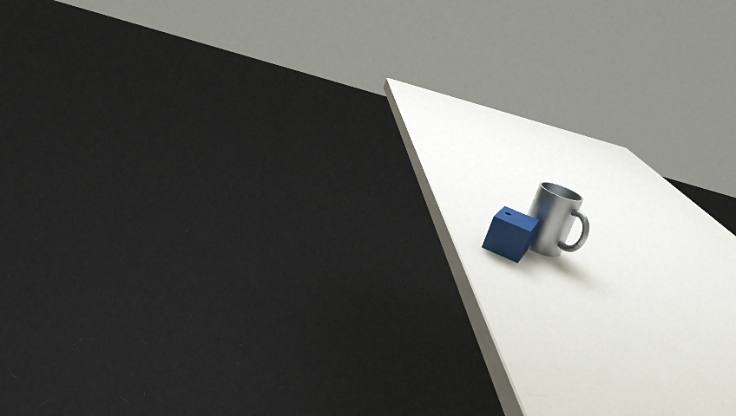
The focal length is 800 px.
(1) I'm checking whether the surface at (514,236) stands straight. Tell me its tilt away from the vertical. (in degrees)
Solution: 0
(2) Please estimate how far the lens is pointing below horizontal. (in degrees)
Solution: 19
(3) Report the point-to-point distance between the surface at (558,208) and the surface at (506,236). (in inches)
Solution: 3.8
